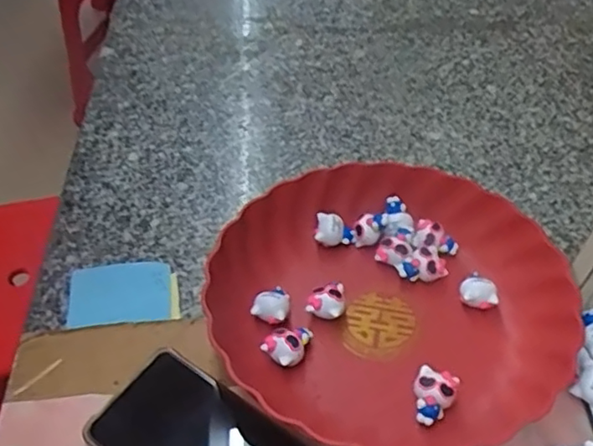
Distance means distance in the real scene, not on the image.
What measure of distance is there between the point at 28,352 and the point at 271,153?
0.854ft

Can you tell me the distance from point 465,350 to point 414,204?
12.7 cm

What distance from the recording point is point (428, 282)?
0.459 m

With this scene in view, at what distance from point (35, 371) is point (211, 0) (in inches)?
18.23

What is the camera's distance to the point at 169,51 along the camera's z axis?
0.637 meters

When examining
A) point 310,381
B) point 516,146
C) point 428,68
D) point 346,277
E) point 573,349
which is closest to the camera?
point 573,349

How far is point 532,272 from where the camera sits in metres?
0.436

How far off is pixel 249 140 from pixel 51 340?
24.8cm

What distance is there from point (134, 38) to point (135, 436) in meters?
0.432

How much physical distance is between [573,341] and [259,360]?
19.9cm

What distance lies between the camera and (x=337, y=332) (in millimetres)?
431

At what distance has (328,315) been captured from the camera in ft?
1.408

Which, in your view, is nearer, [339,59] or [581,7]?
[339,59]

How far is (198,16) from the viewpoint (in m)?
0.694

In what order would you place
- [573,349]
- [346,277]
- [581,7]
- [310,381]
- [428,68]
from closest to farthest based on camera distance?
[573,349] < [310,381] < [346,277] < [428,68] < [581,7]

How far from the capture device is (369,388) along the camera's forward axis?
0.398m

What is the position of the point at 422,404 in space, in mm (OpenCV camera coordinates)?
(79, 113, 378)

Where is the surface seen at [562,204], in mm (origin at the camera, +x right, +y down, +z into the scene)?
(230, -16, 525)

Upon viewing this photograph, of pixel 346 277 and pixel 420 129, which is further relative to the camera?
pixel 420 129

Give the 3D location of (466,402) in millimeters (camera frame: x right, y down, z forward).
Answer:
(109, 115, 389)

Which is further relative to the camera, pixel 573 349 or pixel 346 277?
pixel 346 277

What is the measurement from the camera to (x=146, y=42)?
0.640 meters

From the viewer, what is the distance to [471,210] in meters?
0.473
